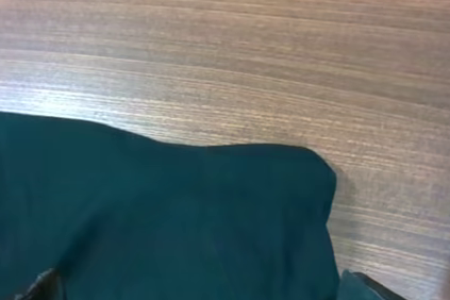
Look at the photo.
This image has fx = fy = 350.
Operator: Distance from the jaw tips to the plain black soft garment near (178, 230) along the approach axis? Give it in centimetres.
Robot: 17.2cm from the fingertips.
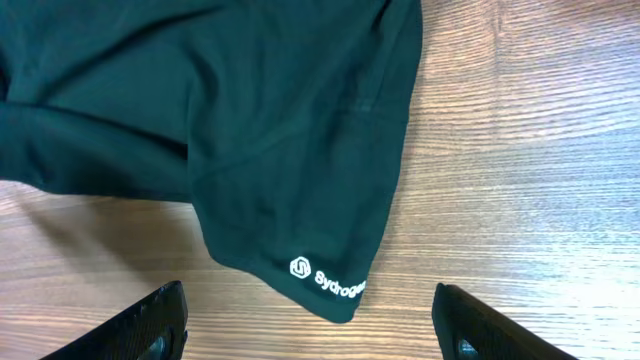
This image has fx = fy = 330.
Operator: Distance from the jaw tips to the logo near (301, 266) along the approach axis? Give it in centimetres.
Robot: 14.3cm from the fingertips.
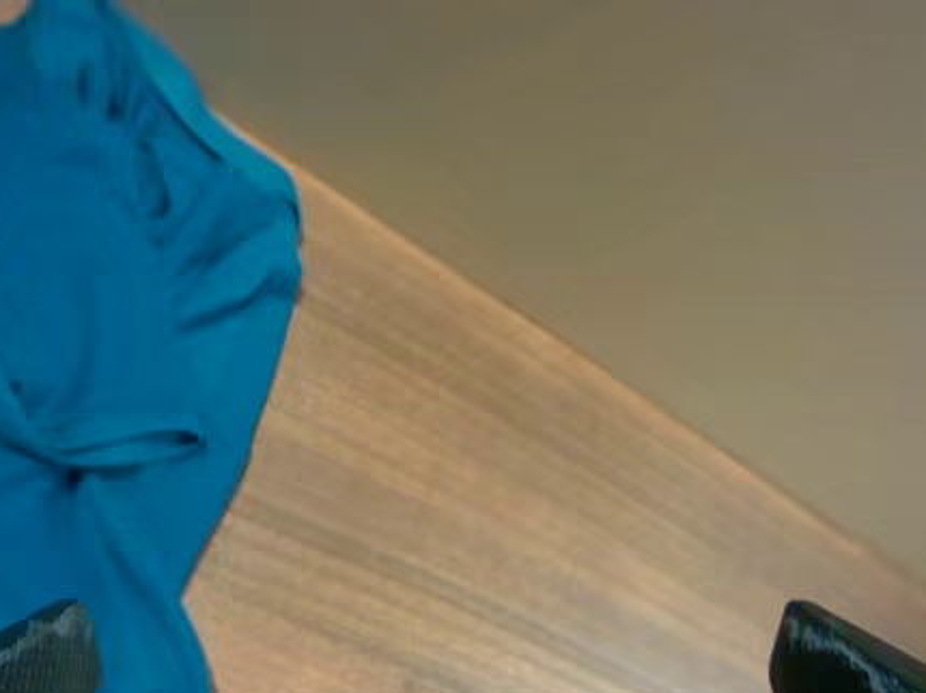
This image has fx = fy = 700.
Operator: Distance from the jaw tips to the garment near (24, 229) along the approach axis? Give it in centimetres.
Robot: 28.3cm from the fingertips.
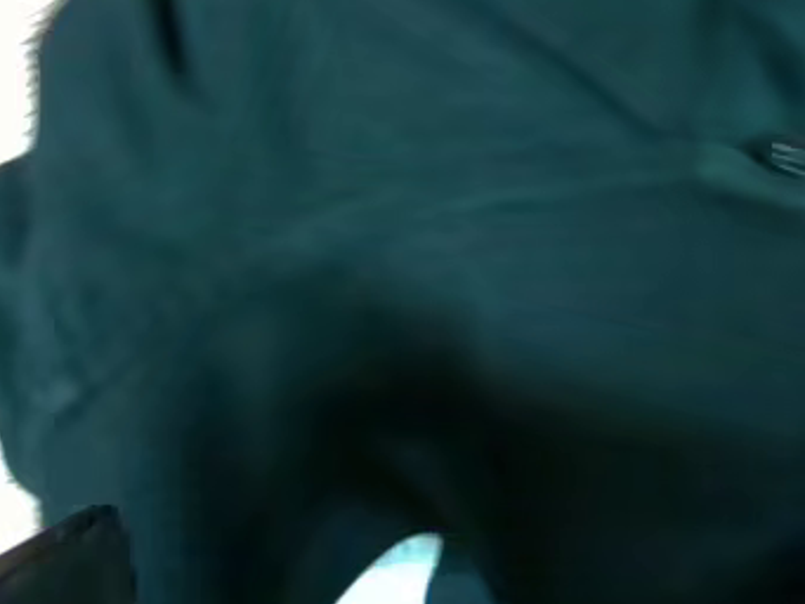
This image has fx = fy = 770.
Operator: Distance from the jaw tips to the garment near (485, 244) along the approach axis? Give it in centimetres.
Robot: 2.7cm from the fingertips.
